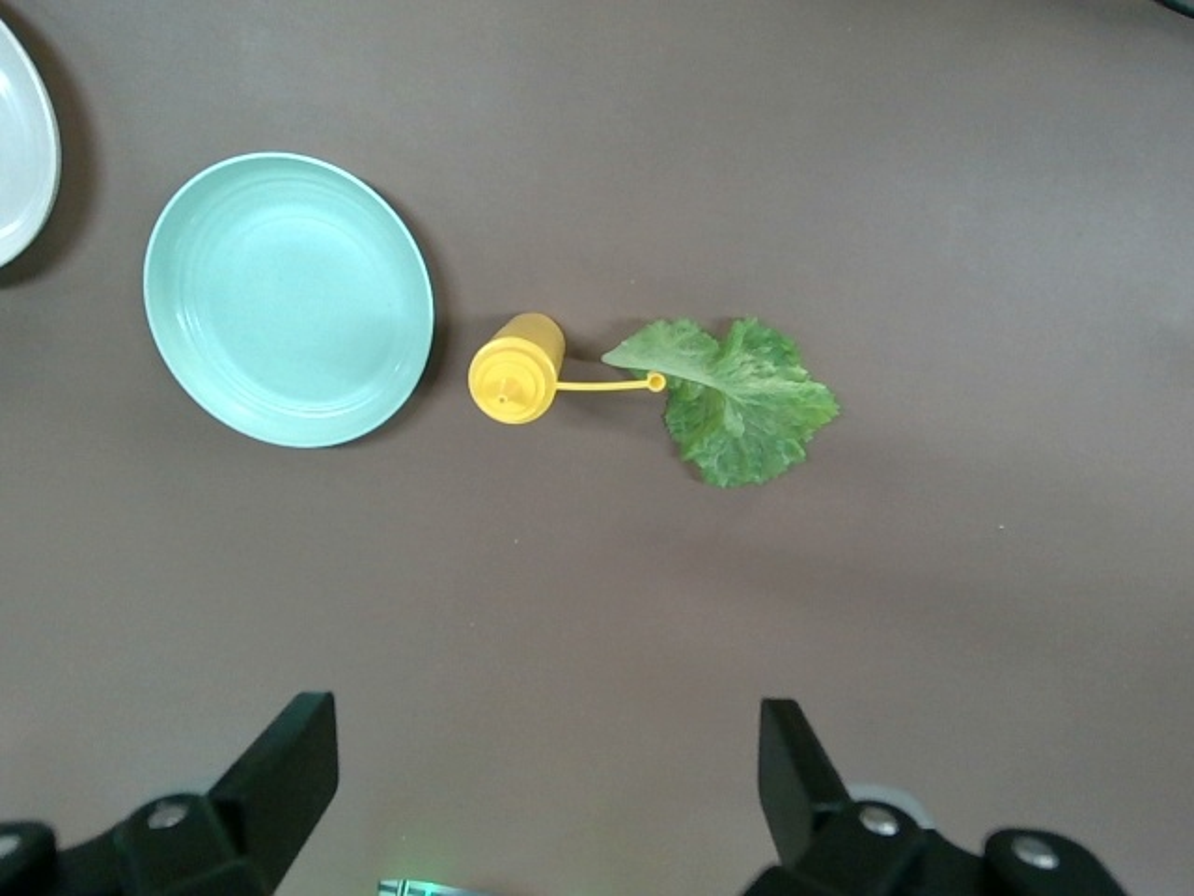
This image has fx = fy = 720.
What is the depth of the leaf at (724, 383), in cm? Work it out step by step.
Real size ≈ 14.0 cm
Edges: (674, 321), (791, 466)
Size in the image = √((791 - 674)² + (466 - 321)²) = 186 px
Depth = focal length · real size / size in the image = 720 · 14.0 / 186 = 54.2 cm
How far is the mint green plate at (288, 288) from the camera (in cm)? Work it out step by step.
Real size ≈ 20.0 cm
Edges: (180, 190), (398, 408)
Size in the image = √((398 - 180)² + (408 - 190)²) = 308 px
Depth = focal length · real size / size in the image = 720 · 20.0 / 308 = 46.8 cm
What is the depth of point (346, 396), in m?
0.527
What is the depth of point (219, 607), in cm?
58.8
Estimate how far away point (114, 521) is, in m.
0.567
